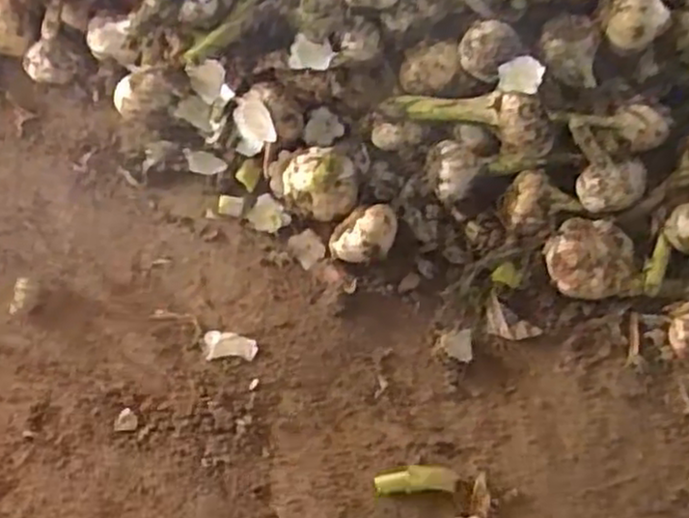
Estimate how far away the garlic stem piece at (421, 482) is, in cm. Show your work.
Edge pixels: (373, 480), (459, 478)
Physical span ≈ 5.3 cm
Apparent span = √((459 - 373)² + (480 - 478)²) = 86 px
Focal length ≈ 740 px
Distance = focal length · physical span / apparent span = 740 · 5.3 / 86 = 45.6 cm
